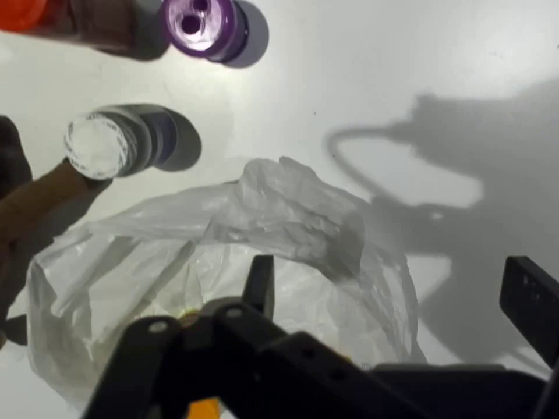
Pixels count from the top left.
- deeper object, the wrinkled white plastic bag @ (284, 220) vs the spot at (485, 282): spot at (485, 282)
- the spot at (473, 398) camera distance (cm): 8
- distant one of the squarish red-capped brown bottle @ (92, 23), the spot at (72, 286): spot at (72, 286)
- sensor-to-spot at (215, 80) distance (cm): 33
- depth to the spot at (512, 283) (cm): 15
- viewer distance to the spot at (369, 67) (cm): 31
